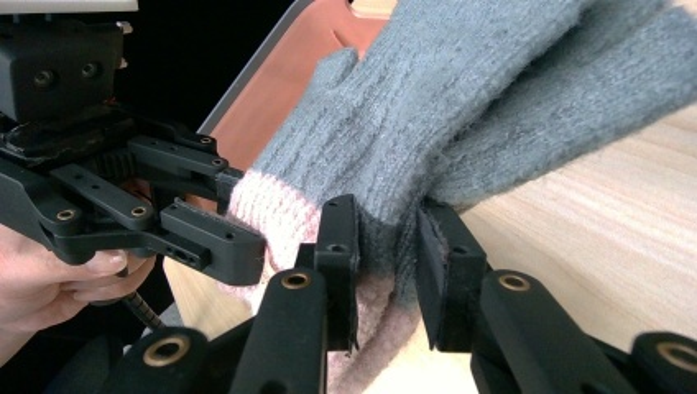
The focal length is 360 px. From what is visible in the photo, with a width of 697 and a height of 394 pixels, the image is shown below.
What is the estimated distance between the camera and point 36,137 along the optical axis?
0.494 ft

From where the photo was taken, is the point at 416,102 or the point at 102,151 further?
the point at 102,151

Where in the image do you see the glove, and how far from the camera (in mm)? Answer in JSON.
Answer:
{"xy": [461, 123], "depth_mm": 92}

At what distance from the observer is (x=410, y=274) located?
0.320 ft

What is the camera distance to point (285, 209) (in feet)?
0.401

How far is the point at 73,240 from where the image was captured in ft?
0.404

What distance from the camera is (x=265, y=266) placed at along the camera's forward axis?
0.134 m

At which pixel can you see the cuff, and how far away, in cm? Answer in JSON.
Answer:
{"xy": [275, 210], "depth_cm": 12.4}

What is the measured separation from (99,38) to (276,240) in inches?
5.03

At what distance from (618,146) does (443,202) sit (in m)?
0.191

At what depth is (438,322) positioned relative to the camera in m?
0.076

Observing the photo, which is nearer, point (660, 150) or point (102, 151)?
point (102, 151)

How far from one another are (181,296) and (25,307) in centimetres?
26.2

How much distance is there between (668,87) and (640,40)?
0.012 m

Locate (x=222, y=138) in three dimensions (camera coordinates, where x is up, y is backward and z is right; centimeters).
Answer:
(6.4, -38.9, -13.7)

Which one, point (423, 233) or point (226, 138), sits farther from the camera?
point (226, 138)

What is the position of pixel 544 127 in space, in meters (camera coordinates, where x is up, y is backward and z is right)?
(0.016, -0.083, 0.046)

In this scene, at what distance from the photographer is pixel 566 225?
21.7 cm

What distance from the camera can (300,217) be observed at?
12.1 centimetres
